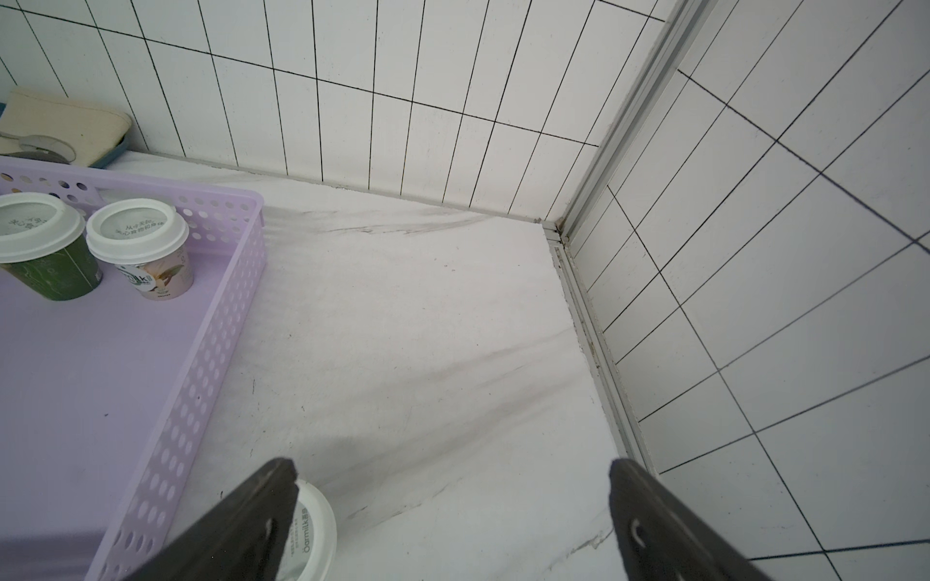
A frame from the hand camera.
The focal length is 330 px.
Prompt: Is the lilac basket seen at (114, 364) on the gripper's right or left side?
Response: Left!

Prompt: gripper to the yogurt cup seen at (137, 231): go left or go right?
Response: I'm going with left.

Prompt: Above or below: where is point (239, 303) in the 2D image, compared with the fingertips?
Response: In the 2D image, point (239, 303) is above the fingertips.

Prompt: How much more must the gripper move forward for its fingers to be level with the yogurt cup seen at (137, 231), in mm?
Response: 230 mm forward.

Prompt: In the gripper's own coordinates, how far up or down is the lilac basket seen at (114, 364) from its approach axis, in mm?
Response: It's 100 mm down in the gripper's frame.

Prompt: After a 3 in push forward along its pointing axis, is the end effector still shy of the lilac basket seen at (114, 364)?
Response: yes

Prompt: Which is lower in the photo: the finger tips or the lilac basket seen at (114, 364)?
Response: The finger tips are lower in the photo.

